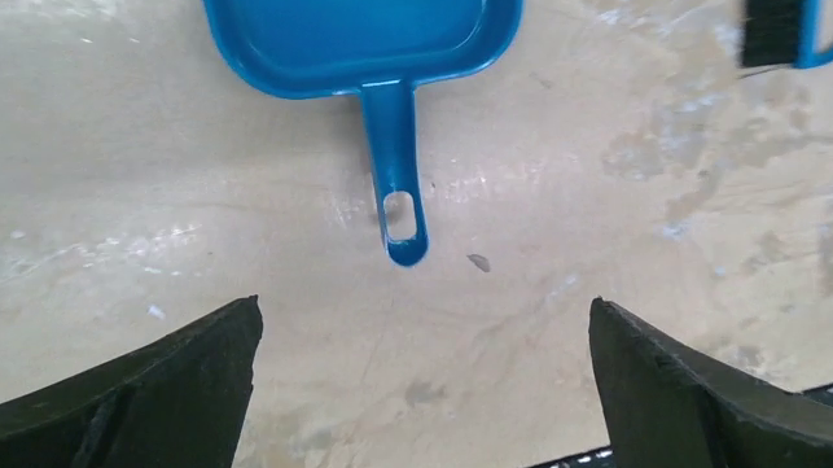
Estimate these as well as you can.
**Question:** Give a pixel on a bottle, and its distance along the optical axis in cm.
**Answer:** I don't see a bottle.

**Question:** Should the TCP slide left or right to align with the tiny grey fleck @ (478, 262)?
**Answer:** right

